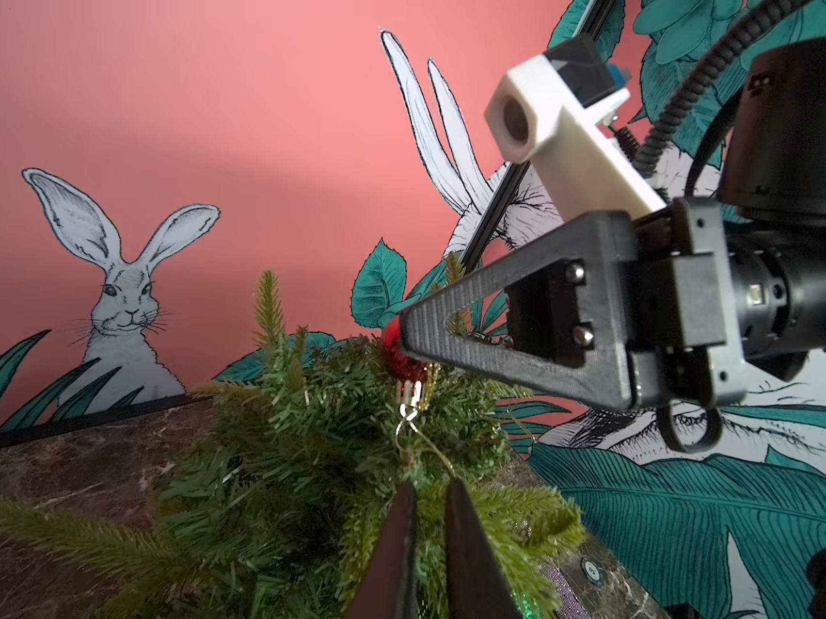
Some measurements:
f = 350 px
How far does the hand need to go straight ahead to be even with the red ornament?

44 mm

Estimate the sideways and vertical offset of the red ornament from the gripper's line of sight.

9 mm left and 8 mm up

